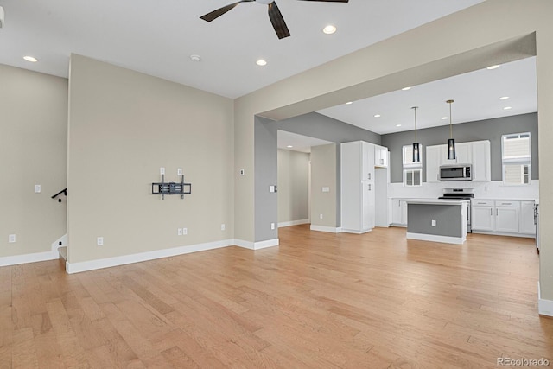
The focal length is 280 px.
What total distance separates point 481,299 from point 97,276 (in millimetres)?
4557

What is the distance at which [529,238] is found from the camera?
21.4 feet

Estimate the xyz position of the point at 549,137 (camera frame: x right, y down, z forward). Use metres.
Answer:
(2.39, -0.41, 2.48)

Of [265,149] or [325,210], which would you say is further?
[325,210]

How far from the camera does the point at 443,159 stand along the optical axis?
26.3 feet

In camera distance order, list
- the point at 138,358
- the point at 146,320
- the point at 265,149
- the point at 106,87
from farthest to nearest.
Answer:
the point at 265,149, the point at 106,87, the point at 146,320, the point at 138,358

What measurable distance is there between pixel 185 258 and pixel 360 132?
6.35 metres

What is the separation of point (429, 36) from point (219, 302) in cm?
369

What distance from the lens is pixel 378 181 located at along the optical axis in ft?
30.2

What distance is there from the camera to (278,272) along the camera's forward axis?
12.7 feet

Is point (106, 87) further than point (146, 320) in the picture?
Yes

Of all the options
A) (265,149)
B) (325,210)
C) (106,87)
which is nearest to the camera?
(106,87)

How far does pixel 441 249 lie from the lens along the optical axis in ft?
17.5

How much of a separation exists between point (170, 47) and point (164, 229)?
285 cm

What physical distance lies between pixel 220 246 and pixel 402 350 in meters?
4.09

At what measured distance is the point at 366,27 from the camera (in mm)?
3299

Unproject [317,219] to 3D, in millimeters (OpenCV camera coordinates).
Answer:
(1176, 1015, 8086)

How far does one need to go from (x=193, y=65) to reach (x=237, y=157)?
2014 millimetres

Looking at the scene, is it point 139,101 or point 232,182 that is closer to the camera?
point 139,101

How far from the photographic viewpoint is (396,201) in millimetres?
8930

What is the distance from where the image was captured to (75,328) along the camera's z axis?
2309 mm

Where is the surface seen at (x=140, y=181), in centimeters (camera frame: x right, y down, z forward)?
(-220, -4, 457)

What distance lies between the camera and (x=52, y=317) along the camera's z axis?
2.52m
